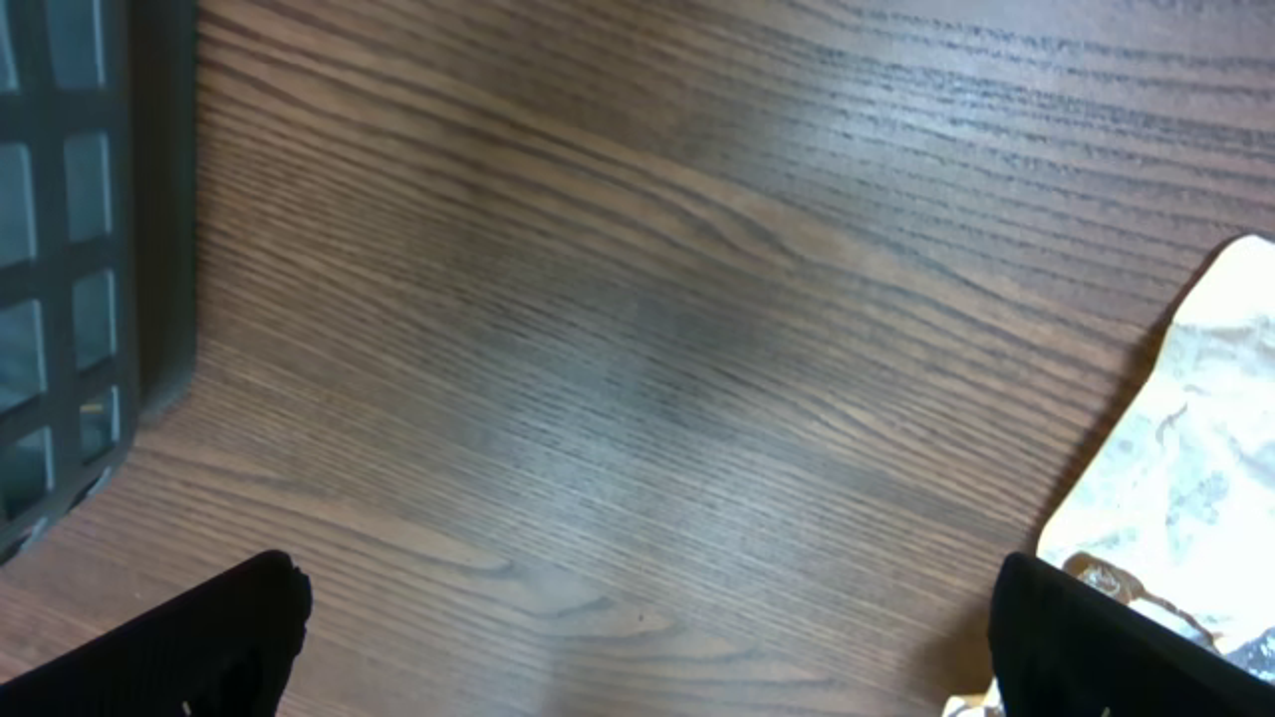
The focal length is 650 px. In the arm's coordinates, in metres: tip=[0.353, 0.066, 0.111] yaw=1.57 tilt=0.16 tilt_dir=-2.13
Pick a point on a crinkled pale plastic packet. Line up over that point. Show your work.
Crinkled pale plastic packet: at (1162, 524)
Spot straight below the gripper: (686, 336)
Offset right in the image ~ 0.146 m
Offset up in the image ~ -0.049 m
Image right, in the arm's axes = (cos(yaw), sin(yaw)) = (cos(1.57), sin(1.57)) = (0.001, 1.000)
Image up, in the arm's axes = (-sin(yaw), cos(yaw)) = (-1.000, 0.001)
Move = offset right * image right + offset up * image up = 0.146 * (0.001, 1.000) + (-0.049) * (-1.000, 0.001) = (0.049, 0.146) m
Goal = tip + move = (0.353, 0.066) + (0.049, 0.146) = (0.402, 0.212) m
Length of the move = sqrt(0.049**2 + 0.146**2) = 0.154 m
Lined up before the move (within 0.02 m)? 0.154 >= 0.02, so no
